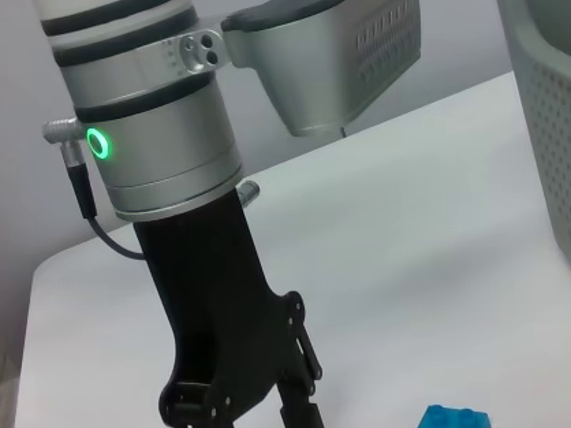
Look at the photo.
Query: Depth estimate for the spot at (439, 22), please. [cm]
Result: The range from the camera to the spot at (439, 22) is 81.6 centimeters.
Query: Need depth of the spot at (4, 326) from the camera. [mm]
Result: From the viewpoint of this photo, the spot at (4, 326) is 800 millimeters away.
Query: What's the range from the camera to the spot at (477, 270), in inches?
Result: In camera coordinates, the spot at (477, 270) has a depth of 21.1 inches.
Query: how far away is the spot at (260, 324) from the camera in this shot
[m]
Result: The estimated depth of the spot at (260, 324) from the camera is 0.372 meters.
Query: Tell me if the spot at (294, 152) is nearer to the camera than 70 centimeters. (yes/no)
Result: no
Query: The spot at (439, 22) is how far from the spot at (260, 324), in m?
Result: The Euclidean distance from the spot at (260, 324) to the spot at (439, 22) measures 0.530 meters.
